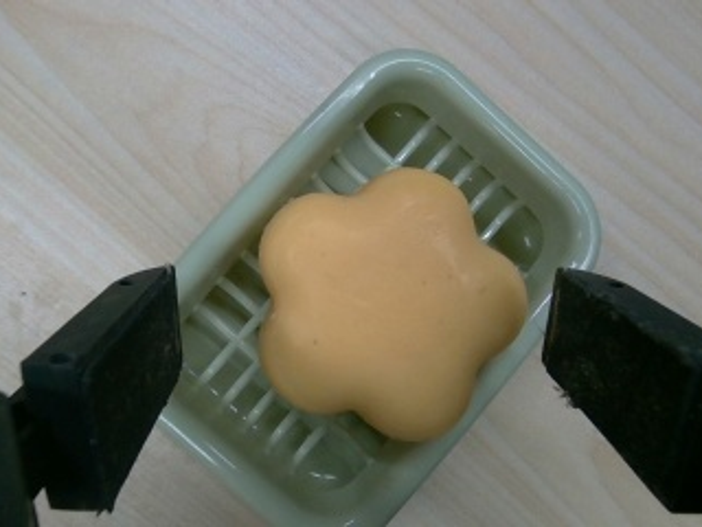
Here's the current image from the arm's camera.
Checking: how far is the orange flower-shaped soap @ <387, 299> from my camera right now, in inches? 4.1 inches.
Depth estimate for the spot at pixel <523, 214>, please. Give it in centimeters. The camera is 14.6 centimeters from the spot at pixel <523, 214>.
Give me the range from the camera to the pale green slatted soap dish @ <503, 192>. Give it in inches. I'd say 5.7 inches.
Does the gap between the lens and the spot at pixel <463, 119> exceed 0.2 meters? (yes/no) no
